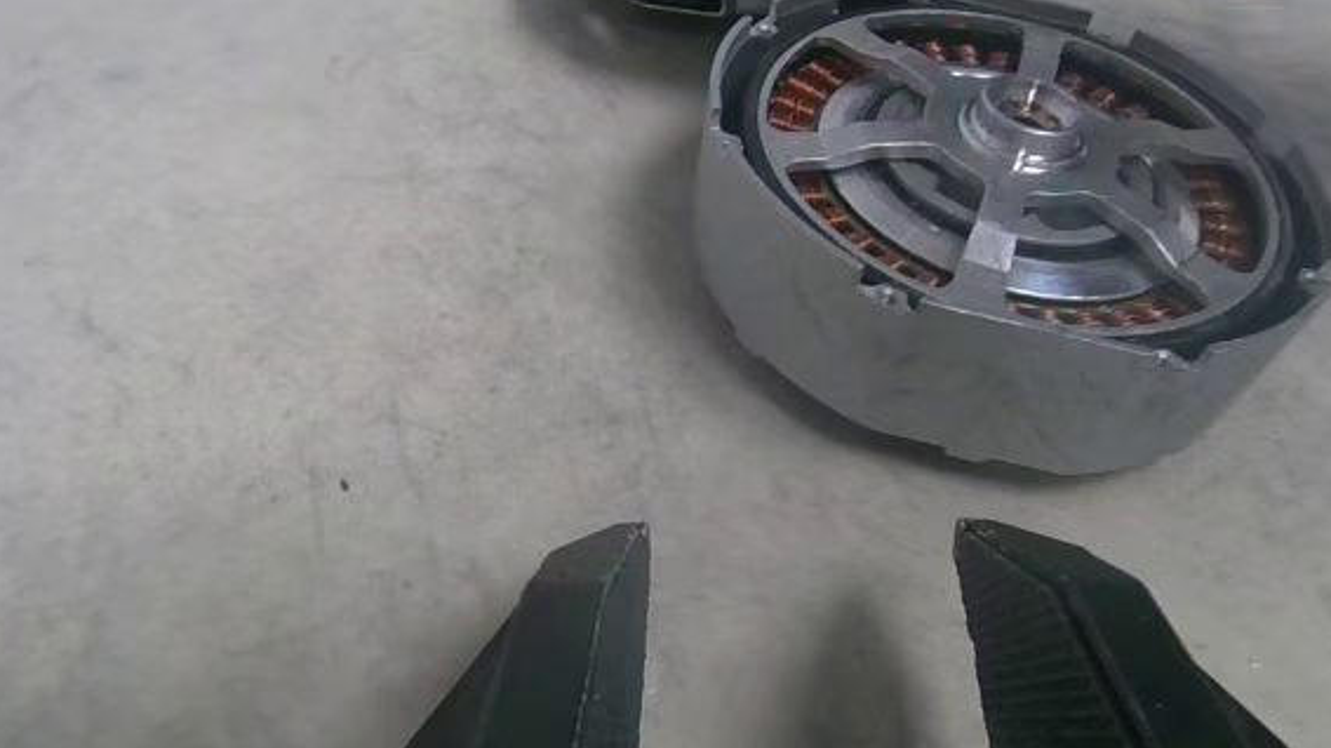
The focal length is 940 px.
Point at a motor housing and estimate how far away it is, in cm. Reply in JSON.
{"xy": [984, 351], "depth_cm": 8.6}
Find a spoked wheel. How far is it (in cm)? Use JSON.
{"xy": [1017, 165], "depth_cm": 12.8}
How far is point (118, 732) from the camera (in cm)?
8.1
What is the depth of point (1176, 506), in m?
0.105
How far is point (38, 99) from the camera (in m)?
0.129
